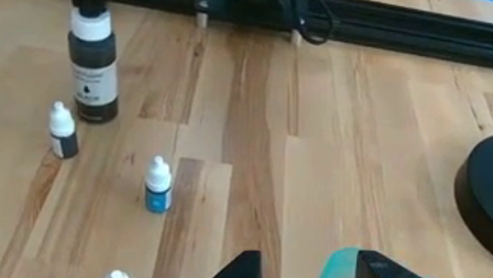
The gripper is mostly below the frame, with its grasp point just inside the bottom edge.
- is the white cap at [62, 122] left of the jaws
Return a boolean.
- true
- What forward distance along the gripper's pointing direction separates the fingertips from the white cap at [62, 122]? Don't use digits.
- two hundred sixty-four millimetres
